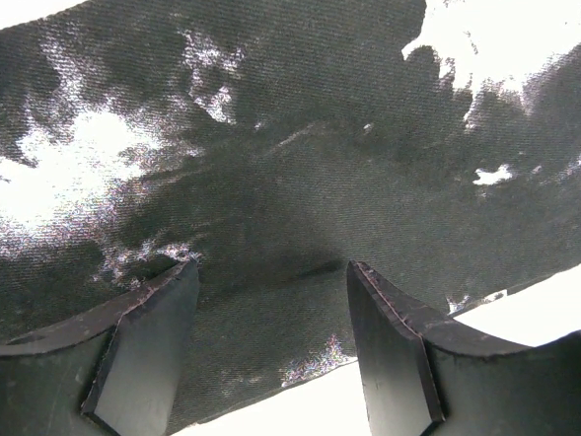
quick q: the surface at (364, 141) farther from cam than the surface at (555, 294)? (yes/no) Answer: no
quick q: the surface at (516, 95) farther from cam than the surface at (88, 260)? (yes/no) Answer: yes
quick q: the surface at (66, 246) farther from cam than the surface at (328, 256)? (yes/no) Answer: no
